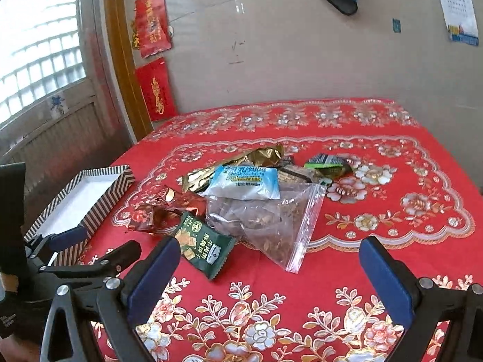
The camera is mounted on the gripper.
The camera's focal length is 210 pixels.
Which side of the striped box at pixel (108,196) do I nudge, left or right, so it ends up closer to the middle of the image?

left

Would an on-camera flash light the gold packet at pixel (264,157) more strongly than the green cracker packet at pixel (202,248)?

no

